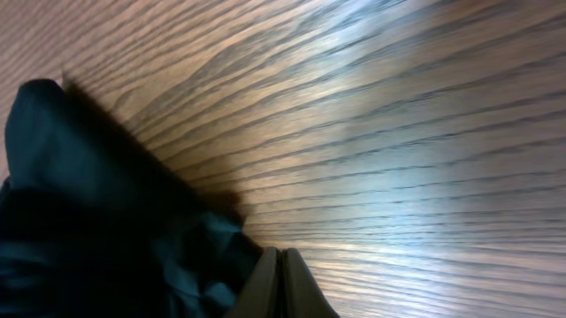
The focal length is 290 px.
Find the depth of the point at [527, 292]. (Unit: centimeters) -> I'd estimate 13.3 centimeters.
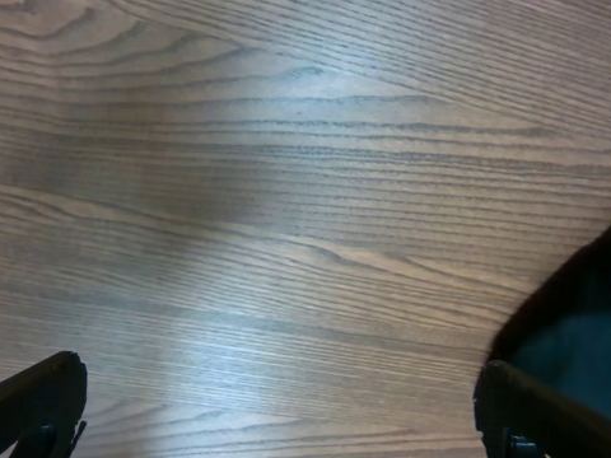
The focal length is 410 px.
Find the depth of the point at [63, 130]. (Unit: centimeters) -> I'd estimate 26.3 centimeters.
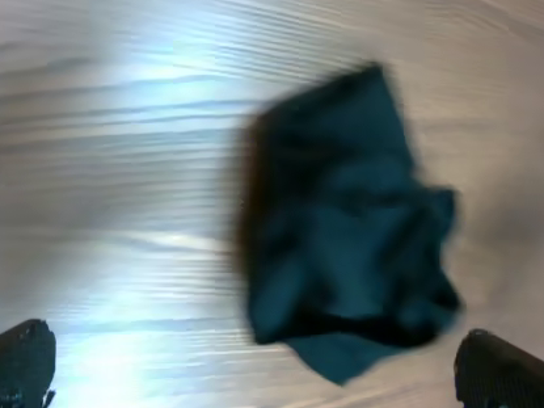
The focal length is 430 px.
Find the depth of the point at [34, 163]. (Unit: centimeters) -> I'd estimate 27.7 centimeters.
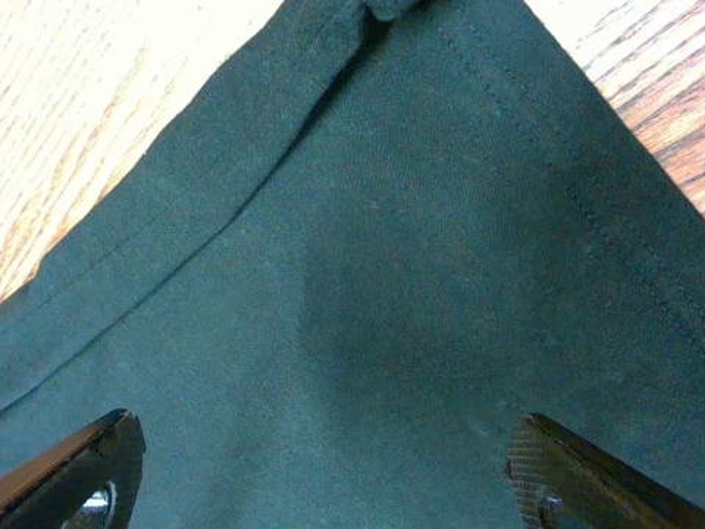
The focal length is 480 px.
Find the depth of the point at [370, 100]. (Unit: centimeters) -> I'd estimate 14.0 centimeters.
